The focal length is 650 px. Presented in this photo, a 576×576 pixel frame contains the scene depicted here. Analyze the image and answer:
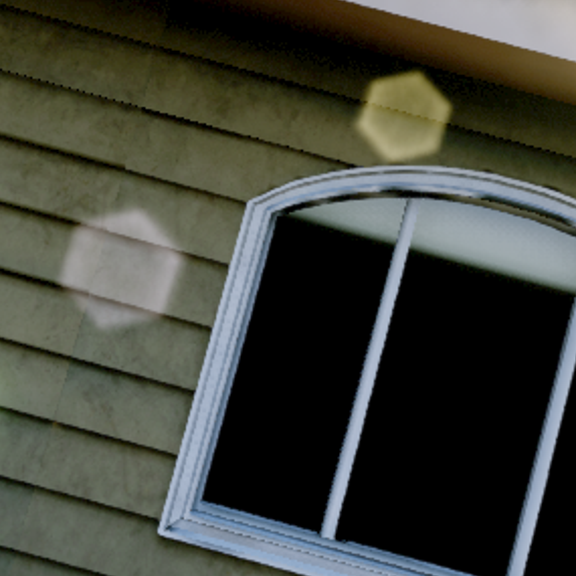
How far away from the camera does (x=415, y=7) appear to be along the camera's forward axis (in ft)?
6.40

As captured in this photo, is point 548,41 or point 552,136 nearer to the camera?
point 548,41

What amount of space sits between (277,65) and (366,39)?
36 cm

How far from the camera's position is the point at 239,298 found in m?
2.54

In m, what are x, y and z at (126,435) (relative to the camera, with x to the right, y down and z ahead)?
(-0.62, 0.54, 2.60)

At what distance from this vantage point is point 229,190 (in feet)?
8.15

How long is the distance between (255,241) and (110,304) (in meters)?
0.62

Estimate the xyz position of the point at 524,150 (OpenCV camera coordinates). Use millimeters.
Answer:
(929, -554, 2490)

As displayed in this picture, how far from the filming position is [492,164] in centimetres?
249

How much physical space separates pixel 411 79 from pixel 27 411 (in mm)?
1962

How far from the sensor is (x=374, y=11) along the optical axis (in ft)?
6.48

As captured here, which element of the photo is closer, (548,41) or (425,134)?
(548,41)

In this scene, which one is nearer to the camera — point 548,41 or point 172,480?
point 548,41

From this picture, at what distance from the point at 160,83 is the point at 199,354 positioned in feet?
3.50

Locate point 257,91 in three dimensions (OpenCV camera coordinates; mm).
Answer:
(-119, -782, 2449)

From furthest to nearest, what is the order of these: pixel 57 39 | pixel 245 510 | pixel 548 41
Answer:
1. pixel 245 510
2. pixel 57 39
3. pixel 548 41

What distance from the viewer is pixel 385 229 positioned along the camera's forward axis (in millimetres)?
2570

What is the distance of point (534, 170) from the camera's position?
249cm

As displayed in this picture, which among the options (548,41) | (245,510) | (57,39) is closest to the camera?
(548,41)

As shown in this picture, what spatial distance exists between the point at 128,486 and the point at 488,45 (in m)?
2.08

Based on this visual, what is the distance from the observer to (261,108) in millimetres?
2454

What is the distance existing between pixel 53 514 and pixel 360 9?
2.18 meters

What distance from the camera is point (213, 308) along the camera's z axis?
2.54 meters
